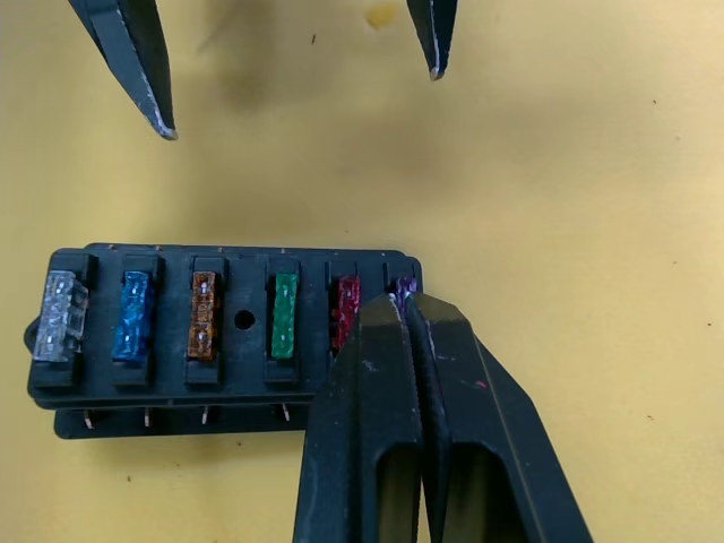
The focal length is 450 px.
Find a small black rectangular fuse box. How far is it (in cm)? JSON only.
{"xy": [152, 339], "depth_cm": 10.7}
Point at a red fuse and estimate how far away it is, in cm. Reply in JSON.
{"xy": [205, 299], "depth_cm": 10.8}
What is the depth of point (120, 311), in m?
0.104
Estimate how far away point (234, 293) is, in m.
0.114
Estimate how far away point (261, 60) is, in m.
0.160
